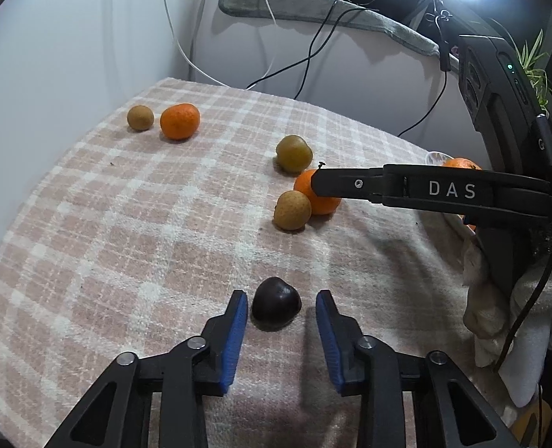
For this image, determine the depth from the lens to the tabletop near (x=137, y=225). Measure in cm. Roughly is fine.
14

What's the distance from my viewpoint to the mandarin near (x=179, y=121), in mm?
195

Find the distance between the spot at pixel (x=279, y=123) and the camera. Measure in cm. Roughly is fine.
26

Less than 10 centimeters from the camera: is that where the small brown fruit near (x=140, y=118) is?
No.

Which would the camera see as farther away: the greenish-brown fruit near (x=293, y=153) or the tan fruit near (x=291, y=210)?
greenish-brown fruit

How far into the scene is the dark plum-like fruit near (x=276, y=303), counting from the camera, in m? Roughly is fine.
0.11

